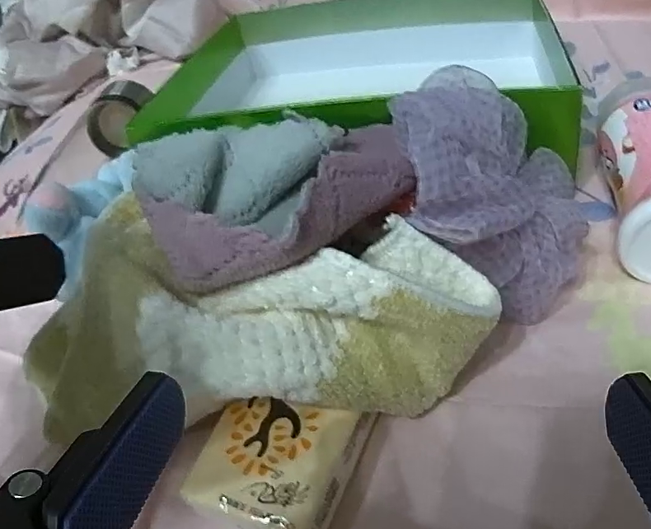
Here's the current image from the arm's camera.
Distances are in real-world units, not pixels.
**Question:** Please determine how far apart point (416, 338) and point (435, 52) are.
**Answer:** About 12.5 inches.

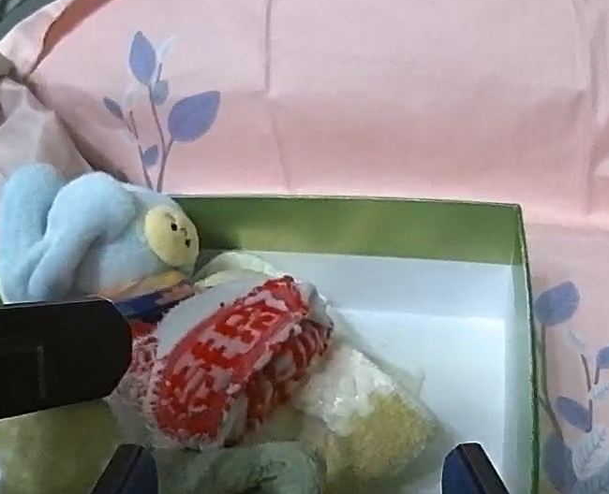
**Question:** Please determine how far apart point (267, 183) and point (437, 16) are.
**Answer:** About 7.6 inches.

